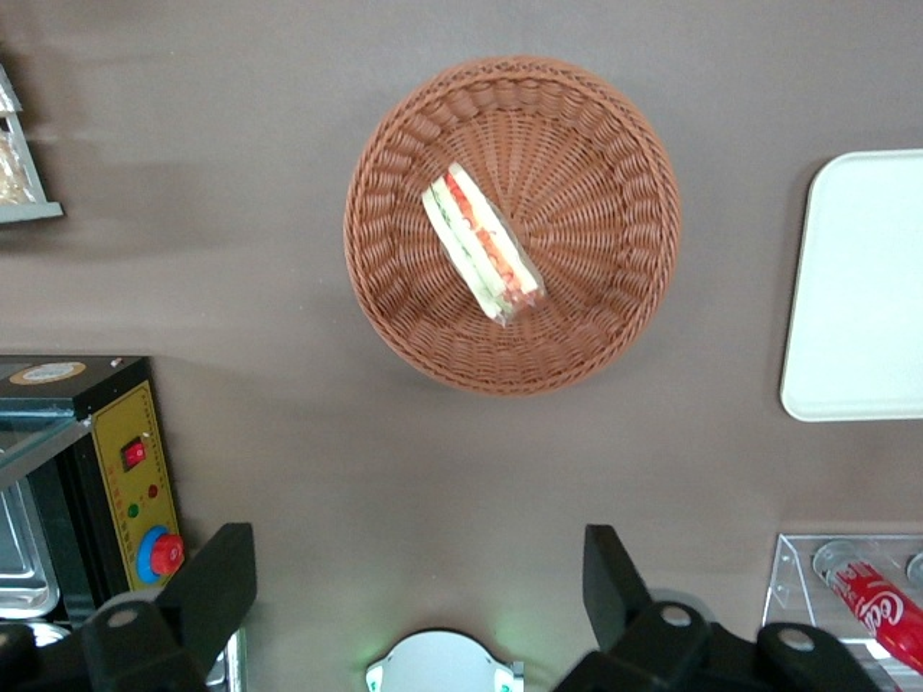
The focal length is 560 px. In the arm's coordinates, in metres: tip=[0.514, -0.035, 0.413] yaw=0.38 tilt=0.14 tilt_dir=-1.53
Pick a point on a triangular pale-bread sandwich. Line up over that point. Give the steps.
Triangular pale-bread sandwich: pixel (482, 242)
Spot straight below the gripper: (469, 286)
Error right in the picture ≈ 0.014 m
Error up in the picture ≈ 0.051 m
Picture right, in the arm's axes = (cos(yaw), sin(yaw)) = (cos(0.38), sin(0.38)) = (0.929, 0.371)
Picture up, in the arm's axes = (-sin(yaw), cos(yaw)) = (-0.371, 0.929)
Move = error right × picture right + error up × picture up = 0.014 × (0.929, 0.371) + 0.051 × (-0.371, 0.929) = (-0.006, 0.053) m
Goal = tip + move = (0.514, -0.035) + (-0.006, 0.053) = (0.508, 0.018) m
Length of the move = √((-0.006)² + 0.053²) = 0.053 m
Lined up before moving (within 0.02 m)? 0.053 ≥ 0.02, so no
